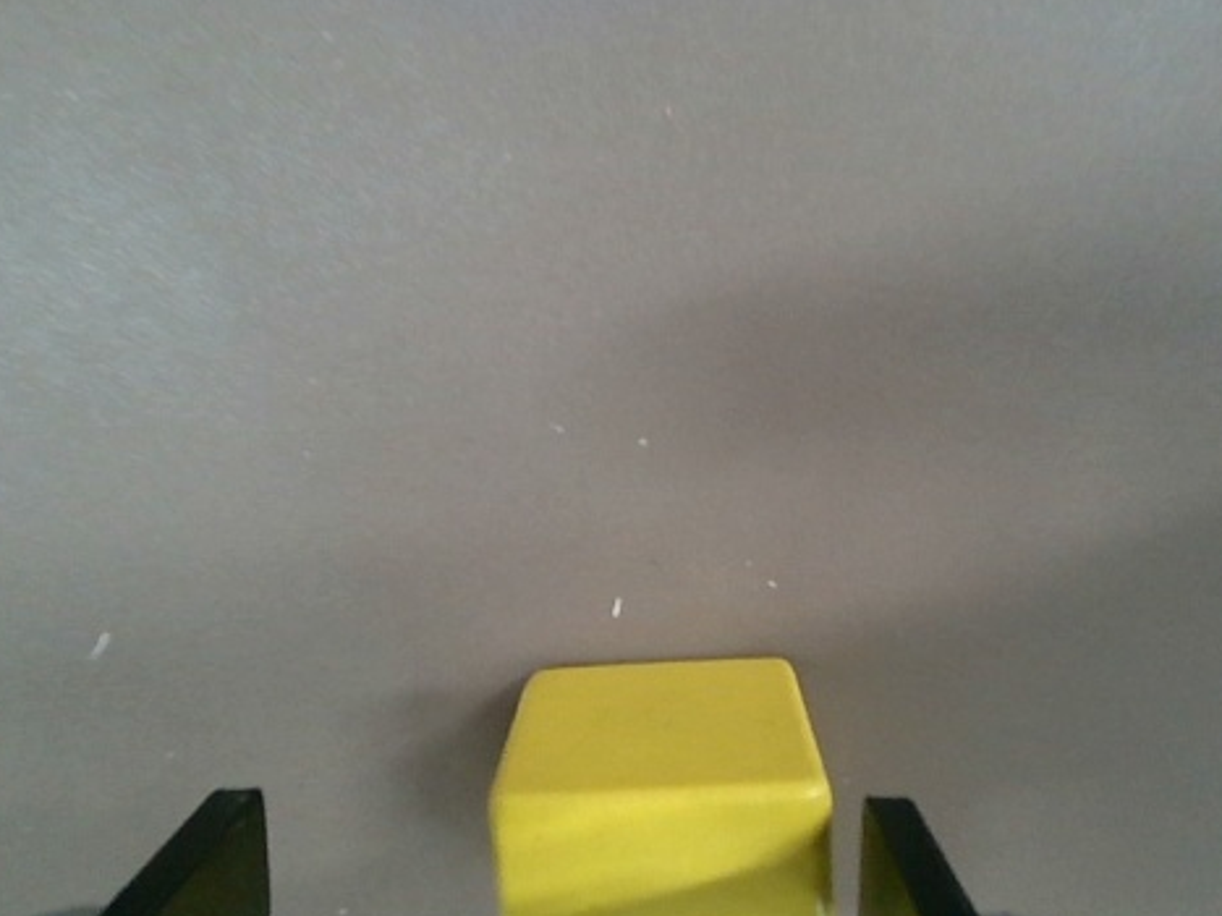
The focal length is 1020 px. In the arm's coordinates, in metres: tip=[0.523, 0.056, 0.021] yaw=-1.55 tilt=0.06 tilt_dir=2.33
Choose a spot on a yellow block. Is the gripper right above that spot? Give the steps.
Yellow block: at (660, 870)
Spot straight below the gripper: (573, 822)
Offset right in the image ≈ 0.015 m
Offset up in the image ≈ 0.003 m
Image right, in the arm's axes = (cos(yaw), sin(yaw)) = (cos(-1.55), sin(-1.55)) = (0.021, -1.000)
Image up, in the arm's axes = (-sin(yaw), cos(yaw)) = (1.000, 0.021)
Move = offset right * image right + offset up * image up = 0.015 * (0.021, -1.000) + 0.003 * (1.000, 0.021) = (0.003, -0.015) m
Target = tip + move = (0.523, 0.056) + (0.003, -0.015) = (0.526, 0.041) m
Length of the move = sqrt(0.003^2 + (-0.015)^2) = 0.015 m
Lined up (within 0.02 m)? 0.015 < 0.02, so yes
